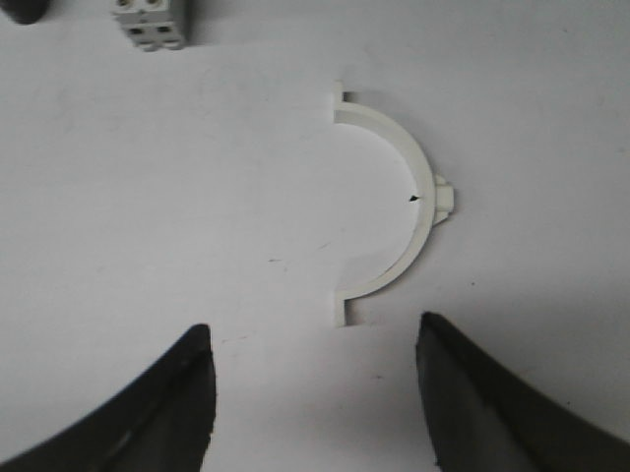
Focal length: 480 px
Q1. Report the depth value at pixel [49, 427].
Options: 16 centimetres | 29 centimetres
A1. 29 centimetres

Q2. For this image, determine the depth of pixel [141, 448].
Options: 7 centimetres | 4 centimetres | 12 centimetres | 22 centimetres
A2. 7 centimetres

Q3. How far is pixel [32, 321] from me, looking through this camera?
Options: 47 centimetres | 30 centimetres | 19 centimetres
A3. 30 centimetres

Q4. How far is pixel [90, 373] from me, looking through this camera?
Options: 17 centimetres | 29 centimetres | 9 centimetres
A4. 29 centimetres

